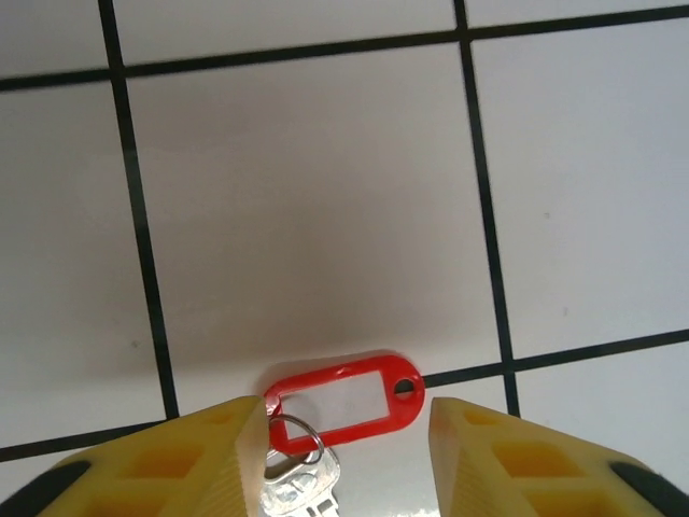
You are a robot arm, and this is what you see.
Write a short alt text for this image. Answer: Yellow gripper fingers around a red-tagged key on white tiles.
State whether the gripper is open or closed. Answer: It is open.
What is the direct line distance between the point at x=419, y=221 and the point at x=493, y=424 (centimetres)? Answer in JSON. Answer: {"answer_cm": 6}
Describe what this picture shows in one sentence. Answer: A key on a metal ring with a red plastic tag lies on a white tiled floor with dark grout lines, between the yellow fingers of a gripper.
Depth to the red plastic tag seen at x=345, y=400, please. Give it in centimetres. Answer in JSON. Answer: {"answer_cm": 12}
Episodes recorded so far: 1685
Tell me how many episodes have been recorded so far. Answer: 1685 episodes
